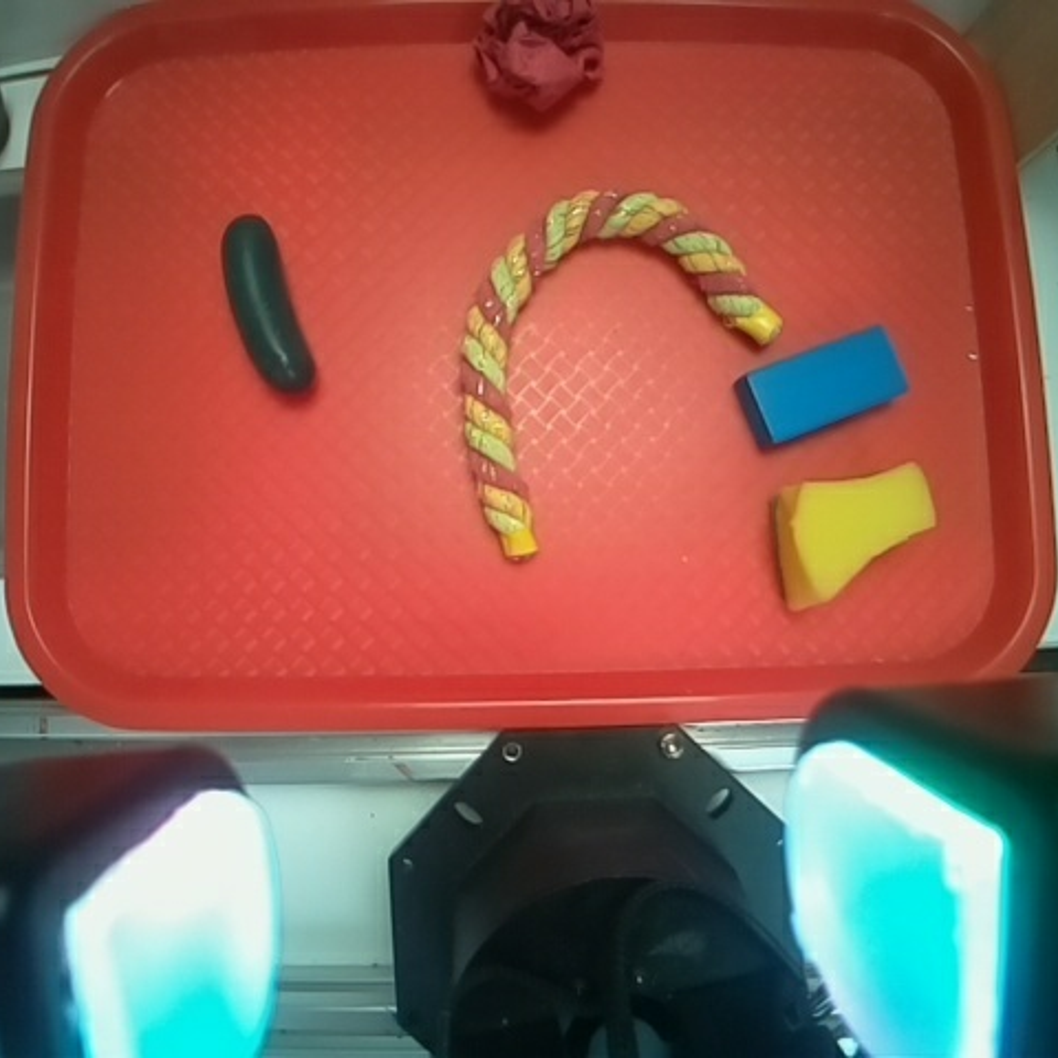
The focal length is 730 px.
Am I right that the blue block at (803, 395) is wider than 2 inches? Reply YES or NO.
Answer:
NO.
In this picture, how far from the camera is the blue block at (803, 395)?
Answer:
10.9 inches or so.
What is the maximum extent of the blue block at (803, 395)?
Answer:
It comes to about 2.5 inches.
